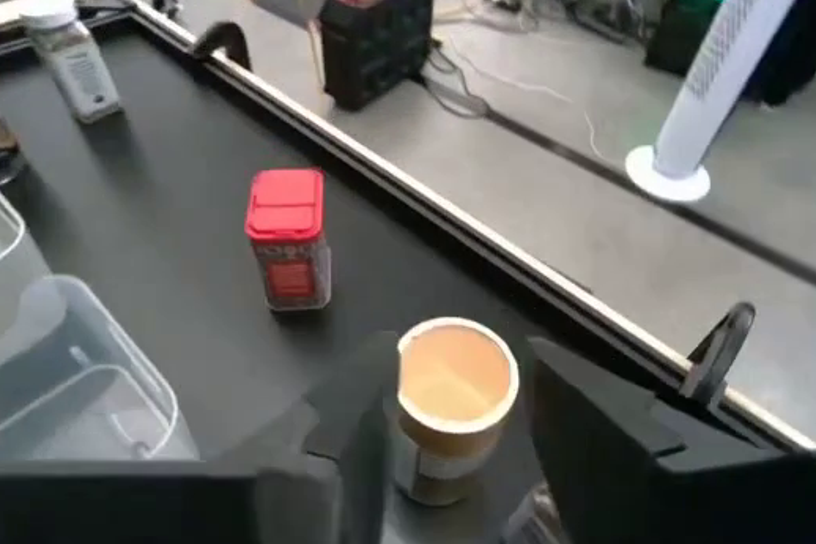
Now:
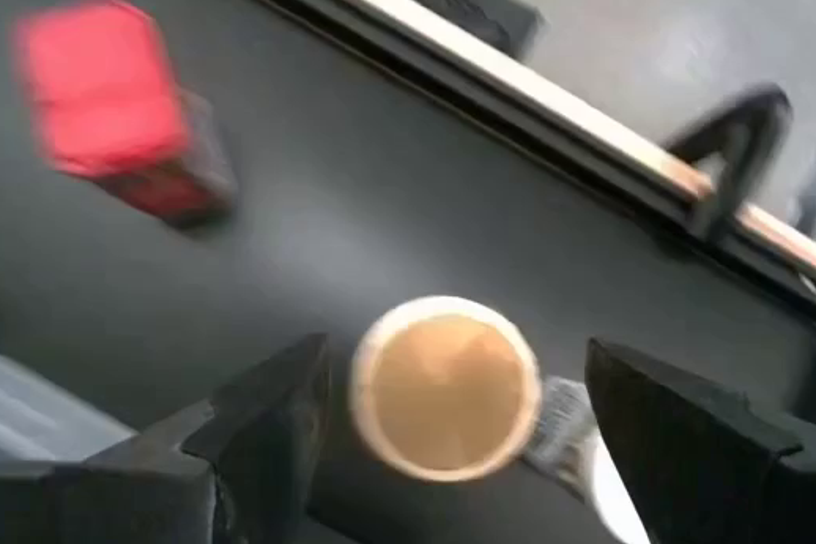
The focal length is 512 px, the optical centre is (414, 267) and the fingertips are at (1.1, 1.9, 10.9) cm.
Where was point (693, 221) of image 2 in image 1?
[684, 386]
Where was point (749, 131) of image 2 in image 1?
[725, 330]
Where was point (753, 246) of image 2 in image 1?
[729, 412]
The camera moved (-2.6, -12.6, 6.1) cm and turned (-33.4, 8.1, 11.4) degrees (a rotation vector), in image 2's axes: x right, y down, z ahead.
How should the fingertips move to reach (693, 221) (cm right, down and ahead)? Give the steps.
In image 1: (684, 386)
Lens distortion: small
Without the rotation = (684, 386) rotated by (33.4, -8.1, -11.4) degrees = (598, 30)
Parallax in y = 30 − 221 = -191 px
Pixels from centre = 30 − 267 = -237 px
Depth = (focal length × move down − pixels from centre × move ahead) / parallax = (512 × (-12.6) − (-237) × 6.1) / (-191) = (-6451.2 − (-1445.7)) / (-191) = -5005.5 / (-191) = 26.2 cm
Right of the camera ≈ 14.5 cm
Down from the camera ≈ -2.4 cm
Offset = (right, down, depth) − fingertips = (14.5, -2.4, 26.2) − (1.1, 1.9, 10.9) = (13.4, -4.3, 15.3) cm
If I closed now, would that point be between the fingertips? no
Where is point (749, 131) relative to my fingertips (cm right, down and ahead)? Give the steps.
In image 1: (725, 330)
Lens distortion: small
Without the rotation = (725, 330) rotated by (33.4, -8.1, -11.4) degrees = (642, -42)
Parallax in y = -42 − 131 = -173 px
Pixels from centre = -42 − 267 = -309 px
Depth = (focal length × move down − pixels from centre × move ahead) / parallax = (512 × (-12.6) − (-309) × 6.1) / (-173) = (-6451.2 − (-1884.9)) / (-173) = -4566.3 / (-173) = 26.4 cm
Right of the camera ≈ 17.5 cm
Down from the camera ≈ -7.1 cm
Offset = (right, down, depth) − fingertips = (17.5, -7.1, 26.4) − (1.1, 1.9, 10.9) = (16.4, -9.0, 15.5) cm
If I closed now, would that point be between the fingertips? no
